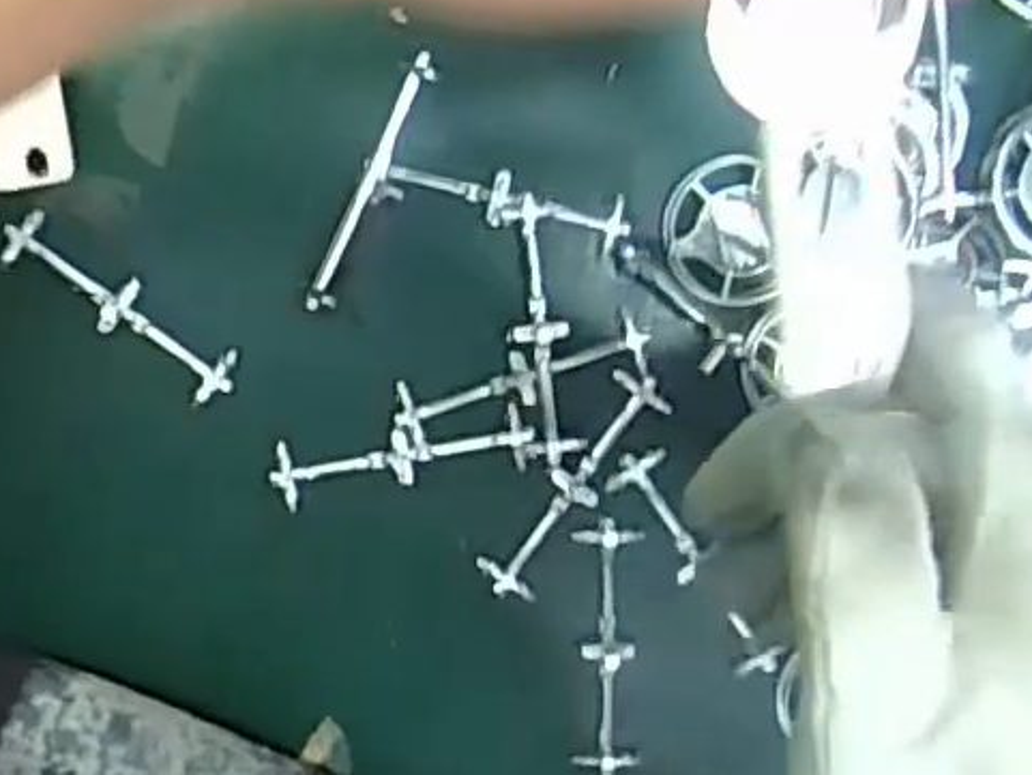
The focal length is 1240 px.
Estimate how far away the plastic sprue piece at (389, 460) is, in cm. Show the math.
Edge pixels: (267, 477), (535, 435)
True size ≈ 7.4 cm
Size in pixels = √((535 - 267)² + (477 - 435)²) = 271 px
Distance from the camera = focal length × true size / size in pixels = 1240 × 7.4 / 271 = 33.9 cm
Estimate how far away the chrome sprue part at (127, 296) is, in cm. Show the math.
Edge pixels: (6, 224), (234, 390)
True size ≈ 7.7 cm
Size in pixels = √((234 - 6)² + (390 - 224)²) = 282 px
Distance from the camera = focal length × true size / size in pixels = 1240 × 7.7 / 282 = 33.9 cm
